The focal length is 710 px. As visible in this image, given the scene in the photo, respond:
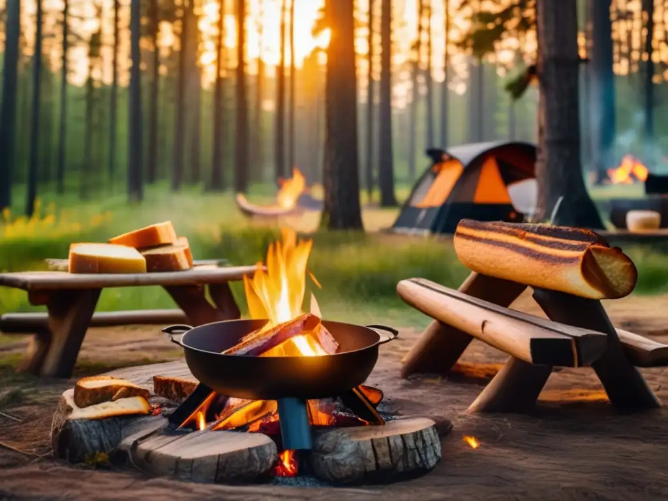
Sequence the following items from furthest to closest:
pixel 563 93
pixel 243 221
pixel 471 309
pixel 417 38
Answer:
1. pixel 417 38
2. pixel 243 221
3. pixel 563 93
4. pixel 471 309

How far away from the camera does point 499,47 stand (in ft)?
94.6

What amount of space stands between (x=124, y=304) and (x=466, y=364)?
3.99 meters

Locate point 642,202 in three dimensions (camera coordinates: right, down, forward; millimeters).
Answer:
(4863, -757, 11133)

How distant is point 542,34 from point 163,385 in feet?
27.8

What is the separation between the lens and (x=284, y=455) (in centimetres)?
307

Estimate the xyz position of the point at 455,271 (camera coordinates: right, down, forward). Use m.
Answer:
(1.55, 0.27, 8.98)

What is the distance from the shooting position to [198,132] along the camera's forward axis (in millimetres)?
39875

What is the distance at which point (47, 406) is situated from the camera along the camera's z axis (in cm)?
408

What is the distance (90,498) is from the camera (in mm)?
2621

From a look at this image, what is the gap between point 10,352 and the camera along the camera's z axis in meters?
5.73

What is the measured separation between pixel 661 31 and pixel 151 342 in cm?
4019

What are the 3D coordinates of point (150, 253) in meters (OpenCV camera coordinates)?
(-1.29, 0.02, 4.95)

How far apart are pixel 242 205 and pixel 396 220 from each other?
4738 millimetres

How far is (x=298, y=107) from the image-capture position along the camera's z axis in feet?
228

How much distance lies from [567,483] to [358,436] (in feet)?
2.85

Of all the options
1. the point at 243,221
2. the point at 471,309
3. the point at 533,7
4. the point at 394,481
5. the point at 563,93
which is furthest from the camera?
the point at 243,221

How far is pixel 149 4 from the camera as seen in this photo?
30.1 m

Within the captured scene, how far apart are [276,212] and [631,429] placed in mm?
14507

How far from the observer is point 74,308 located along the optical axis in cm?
484

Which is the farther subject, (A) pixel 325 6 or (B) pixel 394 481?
(A) pixel 325 6

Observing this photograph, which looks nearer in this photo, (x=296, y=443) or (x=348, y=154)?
(x=296, y=443)

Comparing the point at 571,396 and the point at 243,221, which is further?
the point at 243,221
